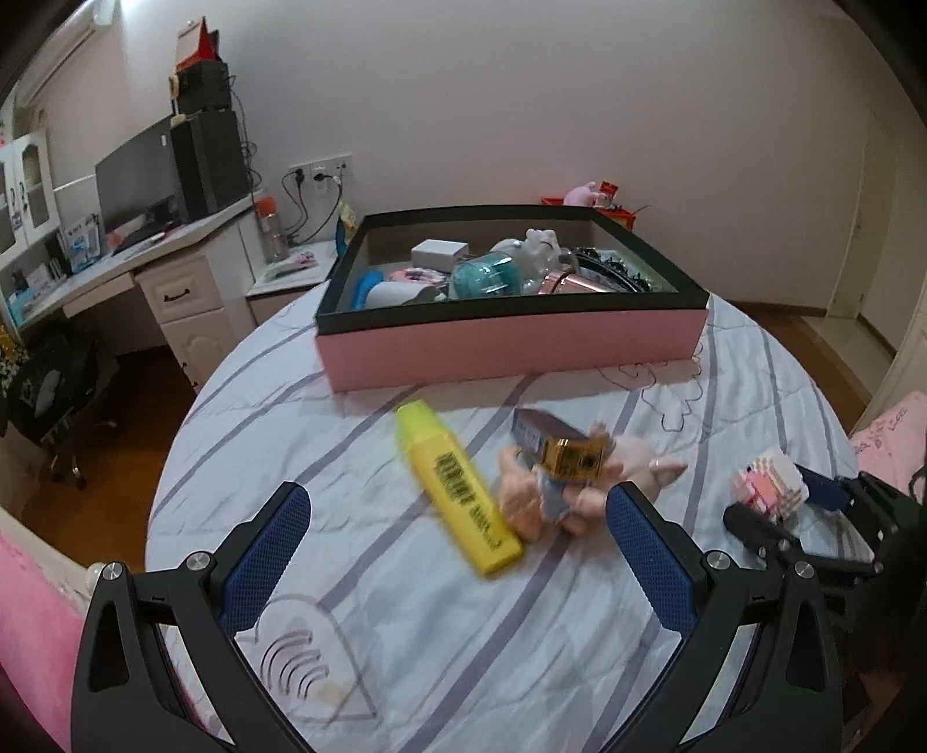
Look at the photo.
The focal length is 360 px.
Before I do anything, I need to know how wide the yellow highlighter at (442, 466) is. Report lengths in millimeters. The real-world width of the yellow highlighter at (442, 466) is close to 24 millimeters.
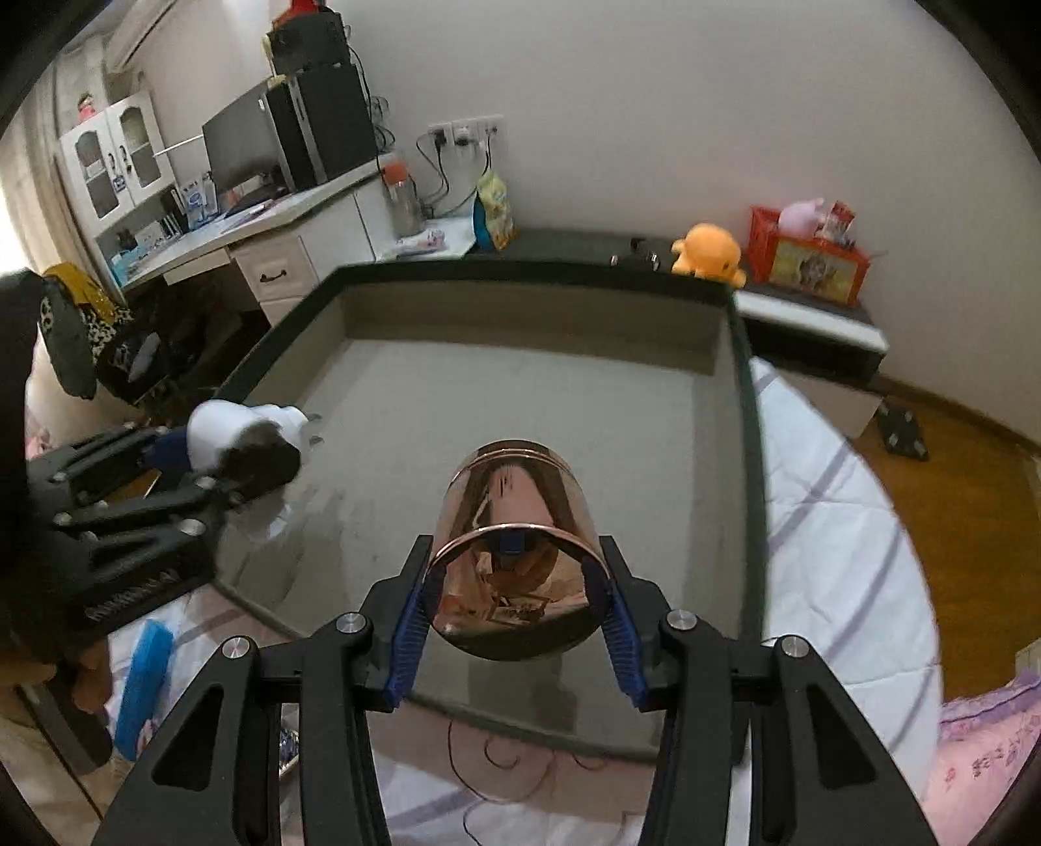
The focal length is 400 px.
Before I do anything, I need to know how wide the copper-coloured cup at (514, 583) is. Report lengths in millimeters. The real-world width of the copper-coloured cup at (514, 583) is close to 39 millimeters.
